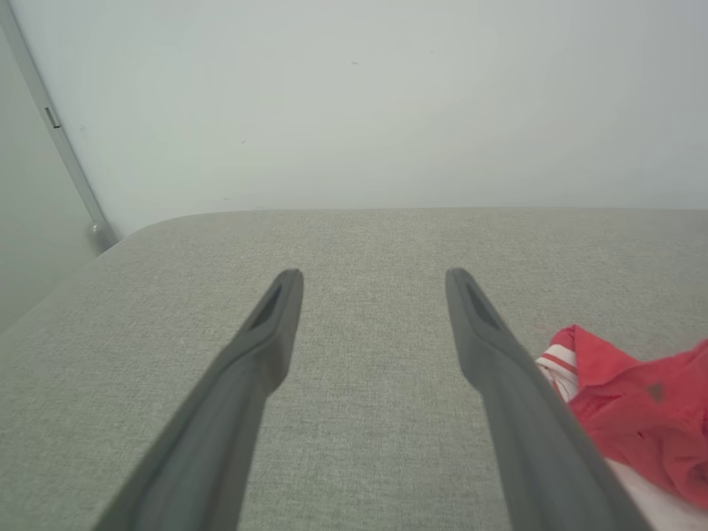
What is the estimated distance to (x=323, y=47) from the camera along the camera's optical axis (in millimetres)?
554

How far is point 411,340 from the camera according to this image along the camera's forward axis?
258 millimetres

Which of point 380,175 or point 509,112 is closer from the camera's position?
point 509,112

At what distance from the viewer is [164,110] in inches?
25.60

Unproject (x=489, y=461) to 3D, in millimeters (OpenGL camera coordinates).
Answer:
(71, -103, -186)

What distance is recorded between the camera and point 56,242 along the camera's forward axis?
2.291 feet

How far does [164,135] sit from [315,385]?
62.8 cm

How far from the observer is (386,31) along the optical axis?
1.726 ft

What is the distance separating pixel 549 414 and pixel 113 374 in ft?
0.97

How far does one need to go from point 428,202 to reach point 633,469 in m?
0.54

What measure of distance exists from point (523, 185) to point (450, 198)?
129 millimetres

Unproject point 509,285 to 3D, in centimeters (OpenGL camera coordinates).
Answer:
(13.2, -1.7, -29.6)

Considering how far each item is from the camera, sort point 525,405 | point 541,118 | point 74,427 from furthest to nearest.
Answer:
point 541,118 > point 74,427 > point 525,405

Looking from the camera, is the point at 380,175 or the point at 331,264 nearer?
the point at 331,264

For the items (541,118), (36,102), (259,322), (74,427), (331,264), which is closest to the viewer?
(259,322)

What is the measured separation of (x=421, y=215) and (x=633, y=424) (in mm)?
325

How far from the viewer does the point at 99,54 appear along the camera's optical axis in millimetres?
608

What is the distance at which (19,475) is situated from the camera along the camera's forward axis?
0.21m

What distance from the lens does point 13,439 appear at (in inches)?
9.19

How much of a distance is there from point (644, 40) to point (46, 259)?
105.1cm

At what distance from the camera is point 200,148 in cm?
68.1

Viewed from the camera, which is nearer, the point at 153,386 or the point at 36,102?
the point at 153,386

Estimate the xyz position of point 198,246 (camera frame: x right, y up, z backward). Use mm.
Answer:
(-173, 22, -419)
